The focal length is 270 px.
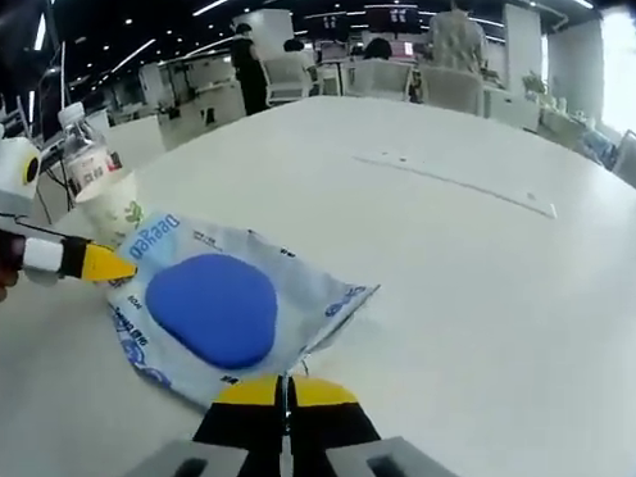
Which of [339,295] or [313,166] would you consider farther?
[313,166]

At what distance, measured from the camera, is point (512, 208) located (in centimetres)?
26.5

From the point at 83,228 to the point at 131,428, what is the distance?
0.351 meters

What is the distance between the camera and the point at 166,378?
0.415 ft

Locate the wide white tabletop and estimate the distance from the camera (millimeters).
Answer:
(473, 266), 198 millimeters

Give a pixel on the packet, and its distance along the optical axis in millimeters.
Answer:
(214, 307), 163 millimeters

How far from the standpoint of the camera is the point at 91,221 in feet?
0.656

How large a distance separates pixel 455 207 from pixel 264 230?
20.5cm

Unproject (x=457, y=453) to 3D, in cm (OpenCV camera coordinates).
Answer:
(7.6, 10.5, 9.1)

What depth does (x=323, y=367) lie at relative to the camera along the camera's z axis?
5.60 inches

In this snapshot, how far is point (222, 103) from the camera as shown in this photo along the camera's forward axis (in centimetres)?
411.0

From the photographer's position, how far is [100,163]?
22.3cm

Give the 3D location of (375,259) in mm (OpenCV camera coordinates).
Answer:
(46, 16, 212)

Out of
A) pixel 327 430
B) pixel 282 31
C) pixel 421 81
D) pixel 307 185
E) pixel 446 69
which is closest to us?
pixel 327 430

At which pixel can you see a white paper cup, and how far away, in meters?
[112, 201], 0.197 meters

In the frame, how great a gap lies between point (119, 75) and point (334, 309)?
642.7 centimetres

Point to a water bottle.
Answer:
[86, 157]

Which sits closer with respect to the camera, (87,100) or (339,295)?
(339,295)

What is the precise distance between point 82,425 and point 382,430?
0.623ft

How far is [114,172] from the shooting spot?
9.12 inches

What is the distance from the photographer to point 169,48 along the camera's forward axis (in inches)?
154.92
